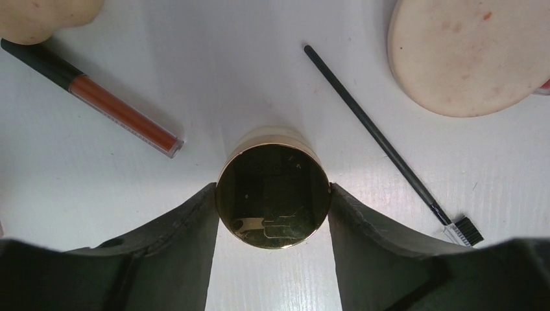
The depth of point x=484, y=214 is 18.7 cm.
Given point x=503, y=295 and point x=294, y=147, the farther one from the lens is point x=294, y=147.
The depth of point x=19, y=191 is 17.9 cm.
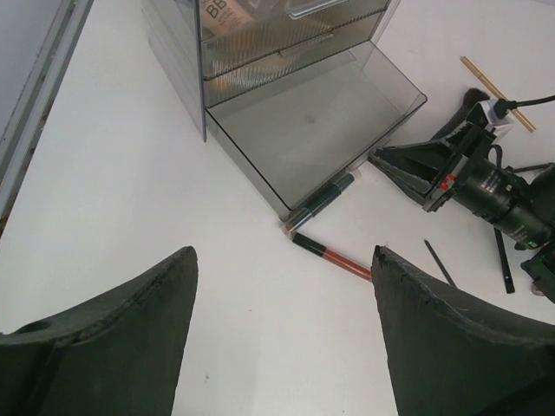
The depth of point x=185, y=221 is 42.1 cm.
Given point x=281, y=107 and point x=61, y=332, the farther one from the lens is point x=281, y=107.
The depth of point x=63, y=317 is 8.1 cm.
